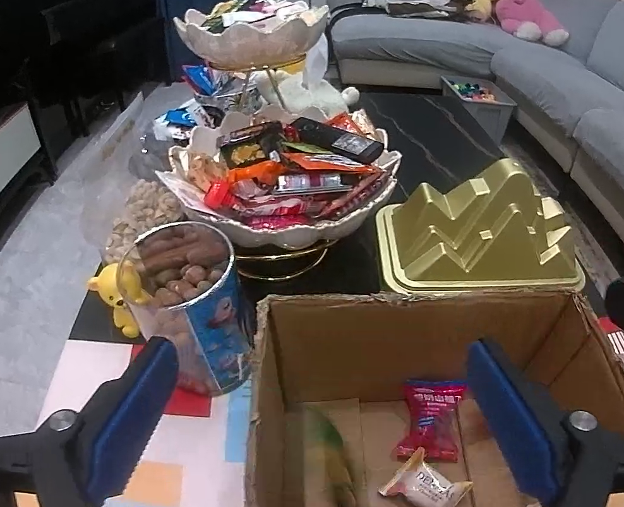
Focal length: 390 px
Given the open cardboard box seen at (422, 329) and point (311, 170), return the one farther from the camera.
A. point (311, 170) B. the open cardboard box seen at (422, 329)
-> A. point (311, 170)
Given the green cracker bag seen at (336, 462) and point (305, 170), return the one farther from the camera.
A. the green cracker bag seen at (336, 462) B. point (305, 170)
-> B. point (305, 170)
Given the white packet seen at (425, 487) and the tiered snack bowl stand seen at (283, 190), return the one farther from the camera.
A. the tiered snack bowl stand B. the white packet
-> A. the tiered snack bowl stand
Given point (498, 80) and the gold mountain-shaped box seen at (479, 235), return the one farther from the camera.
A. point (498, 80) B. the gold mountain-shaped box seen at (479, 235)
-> A. point (498, 80)
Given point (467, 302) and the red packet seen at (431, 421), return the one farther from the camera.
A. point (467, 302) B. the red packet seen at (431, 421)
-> B. the red packet seen at (431, 421)
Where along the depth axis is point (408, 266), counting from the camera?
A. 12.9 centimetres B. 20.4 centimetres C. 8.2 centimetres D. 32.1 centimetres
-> D. 32.1 centimetres
